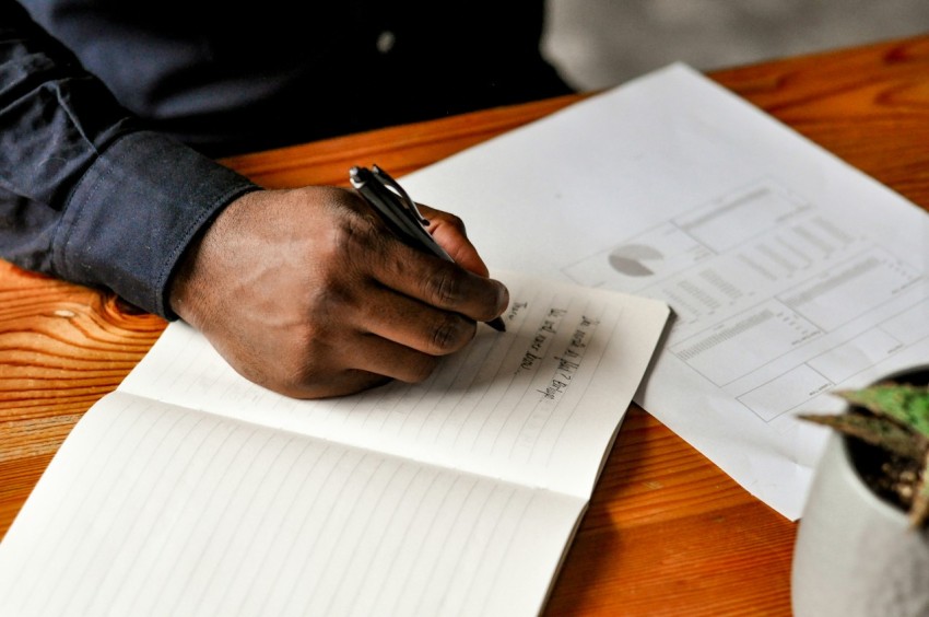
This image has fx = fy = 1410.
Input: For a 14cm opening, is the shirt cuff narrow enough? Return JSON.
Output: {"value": true}
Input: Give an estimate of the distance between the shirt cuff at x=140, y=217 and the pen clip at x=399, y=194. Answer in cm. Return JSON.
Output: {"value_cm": 11.5}
